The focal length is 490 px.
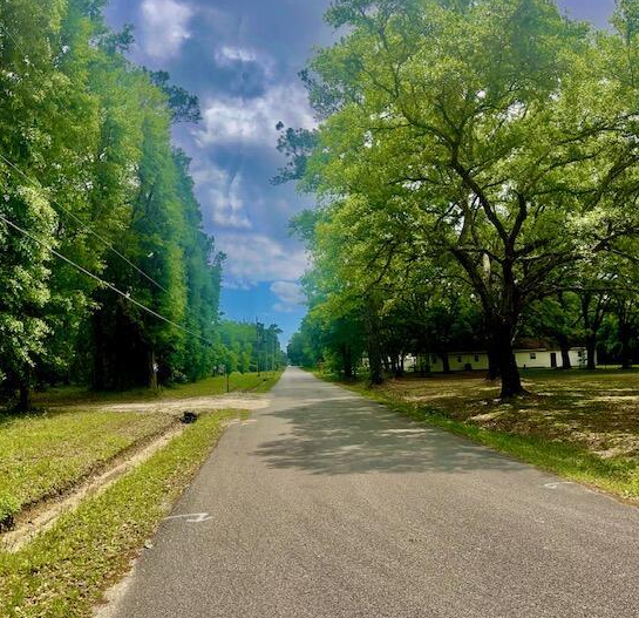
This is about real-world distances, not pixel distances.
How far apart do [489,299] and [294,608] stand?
57.5 ft

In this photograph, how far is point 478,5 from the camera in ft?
48.3

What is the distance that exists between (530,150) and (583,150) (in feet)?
5.47

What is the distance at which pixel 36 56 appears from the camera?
1786 cm

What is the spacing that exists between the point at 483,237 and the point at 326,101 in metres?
9.71

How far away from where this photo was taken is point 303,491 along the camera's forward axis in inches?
286

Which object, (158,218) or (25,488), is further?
(158,218)

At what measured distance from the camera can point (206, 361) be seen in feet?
197

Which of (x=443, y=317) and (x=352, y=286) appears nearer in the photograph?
(x=352, y=286)

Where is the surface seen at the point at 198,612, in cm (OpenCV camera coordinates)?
(-93, 234, 371)

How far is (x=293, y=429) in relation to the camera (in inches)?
579

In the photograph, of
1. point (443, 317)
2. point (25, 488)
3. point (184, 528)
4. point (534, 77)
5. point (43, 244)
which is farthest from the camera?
point (443, 317)

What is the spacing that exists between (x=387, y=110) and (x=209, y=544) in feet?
51.7

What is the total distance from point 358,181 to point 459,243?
4.94 m

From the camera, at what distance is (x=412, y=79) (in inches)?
603

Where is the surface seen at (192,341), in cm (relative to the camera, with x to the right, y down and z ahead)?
(-1280, 335, 4956)

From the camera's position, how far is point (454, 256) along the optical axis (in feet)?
69.2

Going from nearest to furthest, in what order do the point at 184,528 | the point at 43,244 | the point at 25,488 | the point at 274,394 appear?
the point at 184,528 → the point at 25,488 → the point at 43,244 → the point at 274,394

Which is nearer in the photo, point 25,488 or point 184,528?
point 184,528

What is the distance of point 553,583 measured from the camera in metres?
3.86

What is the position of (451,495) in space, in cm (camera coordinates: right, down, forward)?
(184, 259, 664)

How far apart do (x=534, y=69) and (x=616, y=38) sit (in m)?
2.56

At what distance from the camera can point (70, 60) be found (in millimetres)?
22398
